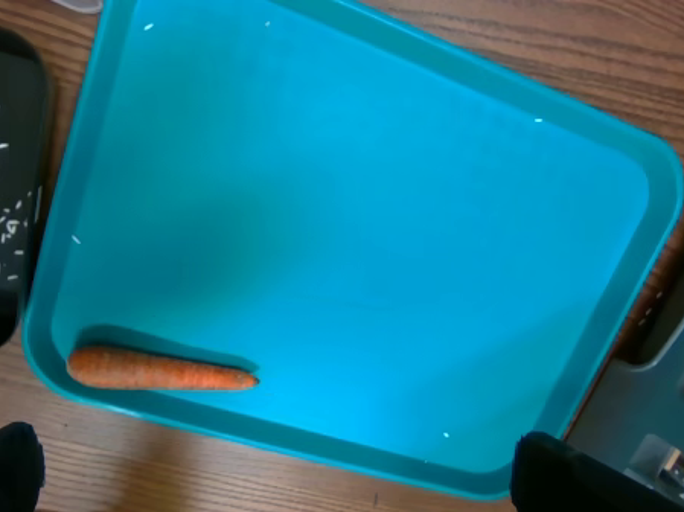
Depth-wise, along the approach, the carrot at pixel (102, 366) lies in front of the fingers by 19.6 cm.
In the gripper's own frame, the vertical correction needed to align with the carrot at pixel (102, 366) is 12.5 cm down.
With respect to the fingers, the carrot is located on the left.
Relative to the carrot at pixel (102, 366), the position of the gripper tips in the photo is lower.
